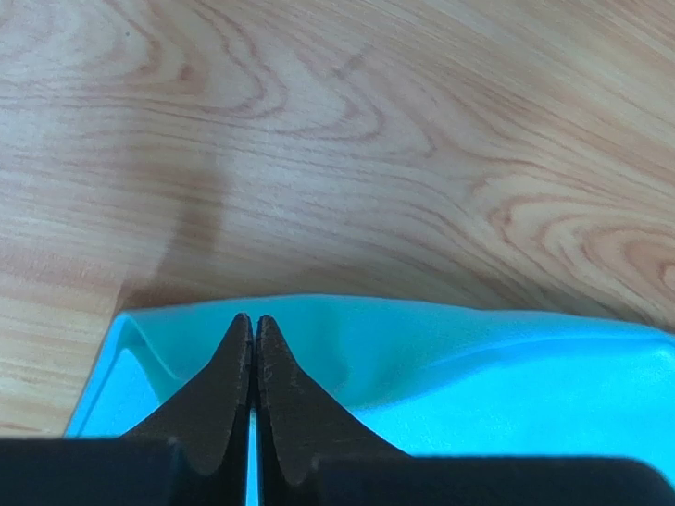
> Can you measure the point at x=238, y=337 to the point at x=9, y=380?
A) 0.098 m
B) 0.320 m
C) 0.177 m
A
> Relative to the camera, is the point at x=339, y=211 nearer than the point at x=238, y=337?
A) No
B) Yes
A
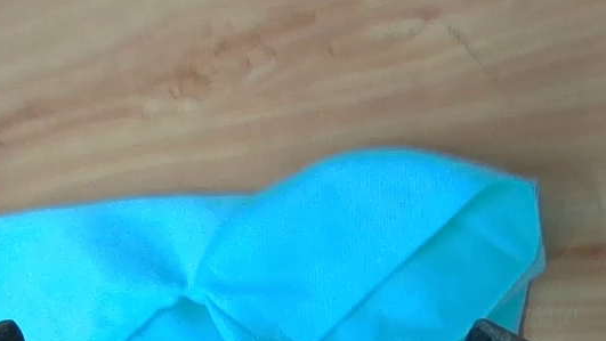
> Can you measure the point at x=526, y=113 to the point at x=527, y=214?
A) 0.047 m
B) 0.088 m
A
